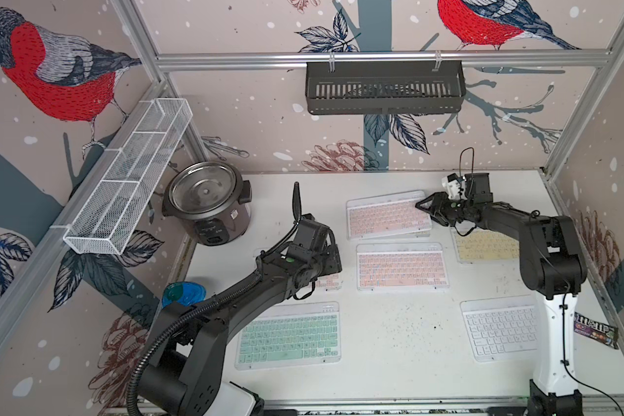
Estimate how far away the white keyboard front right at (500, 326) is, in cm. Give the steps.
Edges: (495, 296), (506, 357)
Physical size ≈ 15.1 cm
Size in the image = √((506 - 495)² + (357 - 296)²) = 62 px
Focal length ≈ 360 px
Depth = focal length · physical size / size in the image = 360 · 15.1 / 62 = 87.7 cm
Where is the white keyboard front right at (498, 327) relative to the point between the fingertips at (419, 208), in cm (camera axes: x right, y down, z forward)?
16.3, 29.1, -19.1
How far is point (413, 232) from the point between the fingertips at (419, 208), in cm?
7.4
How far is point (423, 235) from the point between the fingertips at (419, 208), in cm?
7.9
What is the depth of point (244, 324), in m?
0.531
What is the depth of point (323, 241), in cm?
73.3
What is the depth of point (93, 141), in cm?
76.6
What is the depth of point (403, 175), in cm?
126.0
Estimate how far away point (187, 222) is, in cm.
97.0
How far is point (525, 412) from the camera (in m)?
0.753
